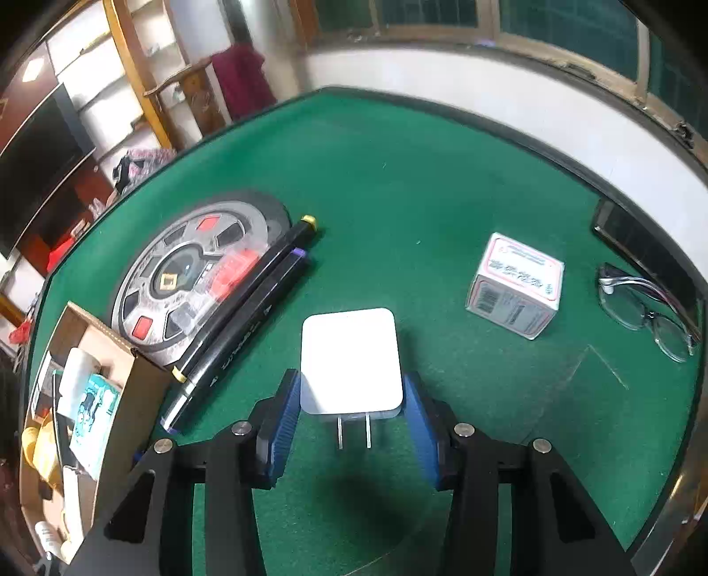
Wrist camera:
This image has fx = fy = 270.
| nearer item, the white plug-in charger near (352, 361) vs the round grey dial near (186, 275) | white plug-in charger |
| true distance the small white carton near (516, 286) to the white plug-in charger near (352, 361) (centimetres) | 8.5 |
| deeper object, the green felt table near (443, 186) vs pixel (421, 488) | green felt table near (443, 186) |
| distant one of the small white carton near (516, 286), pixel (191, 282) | pixel (191, 282) |
